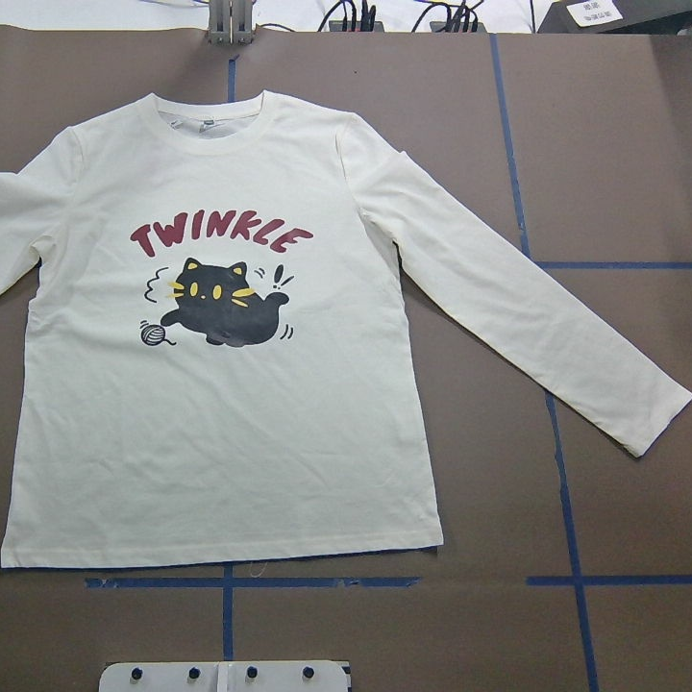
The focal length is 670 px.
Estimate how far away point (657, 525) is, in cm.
79.0
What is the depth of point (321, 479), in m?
0.797
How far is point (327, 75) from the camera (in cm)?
102.0
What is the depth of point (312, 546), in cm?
76.6
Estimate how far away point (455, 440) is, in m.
0.821
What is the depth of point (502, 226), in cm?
92.8
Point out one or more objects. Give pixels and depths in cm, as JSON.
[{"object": "black power adapter brick", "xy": [660, 16], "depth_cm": 112.3}, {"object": "aluminium frame post", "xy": [231, 22], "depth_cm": 99.3}]
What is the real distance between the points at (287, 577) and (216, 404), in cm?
21.8
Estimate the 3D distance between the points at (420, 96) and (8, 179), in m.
0.609
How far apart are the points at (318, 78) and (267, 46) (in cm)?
9.3
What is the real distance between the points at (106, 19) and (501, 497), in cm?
101.5
